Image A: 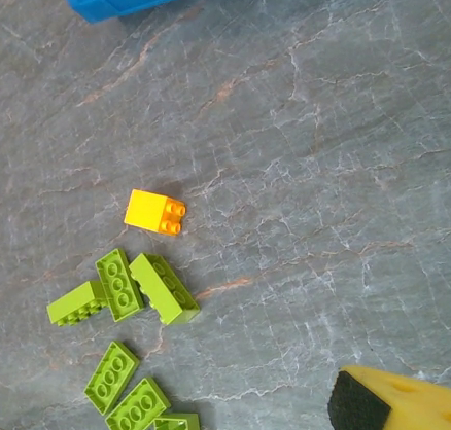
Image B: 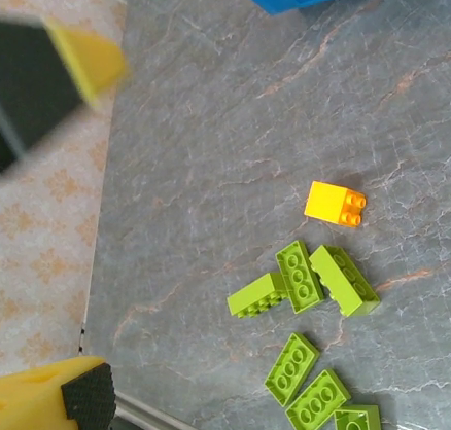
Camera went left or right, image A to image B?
Left
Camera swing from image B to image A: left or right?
Right
